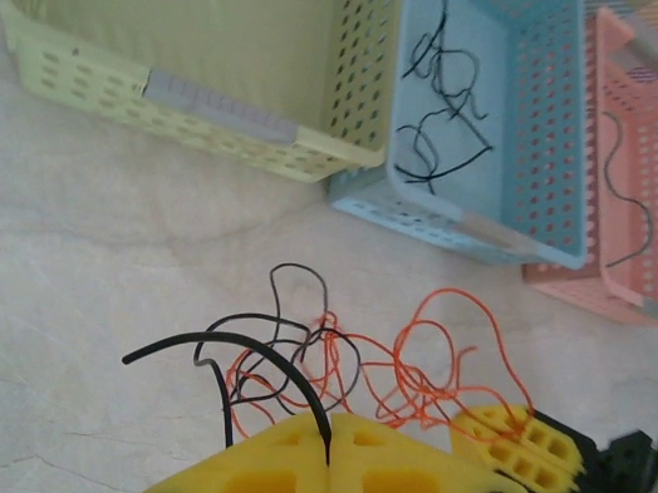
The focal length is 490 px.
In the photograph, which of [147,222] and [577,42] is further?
[577,42]

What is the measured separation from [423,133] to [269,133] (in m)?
0.211

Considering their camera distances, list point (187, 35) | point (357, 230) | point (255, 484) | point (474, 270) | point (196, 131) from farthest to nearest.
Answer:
point (474, 270) → point (357, 230) → point (187, 35) → point (196, 131) → point (255, 484)

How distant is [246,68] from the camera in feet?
1.149

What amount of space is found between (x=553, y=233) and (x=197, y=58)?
0.315m

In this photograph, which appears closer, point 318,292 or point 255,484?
point 255,484

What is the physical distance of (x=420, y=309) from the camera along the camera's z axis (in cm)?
40.1

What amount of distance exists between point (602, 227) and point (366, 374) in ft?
0.777

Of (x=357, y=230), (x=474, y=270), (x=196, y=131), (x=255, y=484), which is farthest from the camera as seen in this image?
(x=474, y=270)

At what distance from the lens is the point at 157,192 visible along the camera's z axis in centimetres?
30.4

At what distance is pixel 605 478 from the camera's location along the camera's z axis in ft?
0.802

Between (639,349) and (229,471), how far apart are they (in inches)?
25.00

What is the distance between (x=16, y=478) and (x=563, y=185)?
17.24 inches

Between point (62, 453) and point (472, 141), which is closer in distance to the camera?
point (62, 453)

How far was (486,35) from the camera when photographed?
1.665ft

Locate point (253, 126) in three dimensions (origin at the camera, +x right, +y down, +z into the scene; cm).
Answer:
(-3.9, -6.2, 25.5)

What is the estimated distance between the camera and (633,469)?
242 millimetres

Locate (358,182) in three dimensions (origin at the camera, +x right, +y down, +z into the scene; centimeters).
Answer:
(2.0, -4.2, 32.9)

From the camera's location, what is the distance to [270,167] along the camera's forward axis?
1.107 ft

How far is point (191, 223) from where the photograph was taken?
312 millimetres

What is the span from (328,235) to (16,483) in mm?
237

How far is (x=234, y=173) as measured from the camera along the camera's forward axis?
334mm

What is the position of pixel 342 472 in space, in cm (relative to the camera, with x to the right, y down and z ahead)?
(0.2, 3.2, 6.9)
